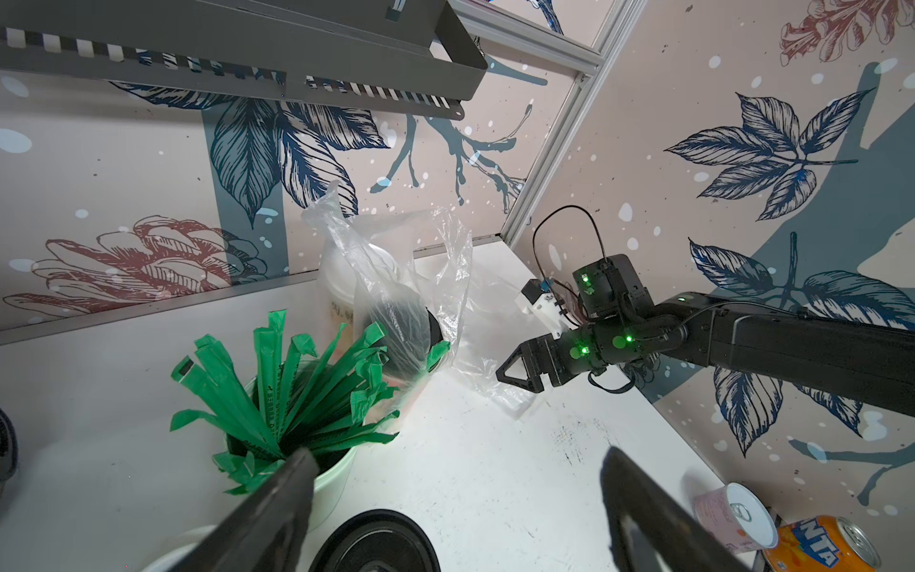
forward gap from fingertips along the tool axis to the straw cup at (296, 420) = 14 cm
the straw cup at (296, 420) left/right of gripper = left
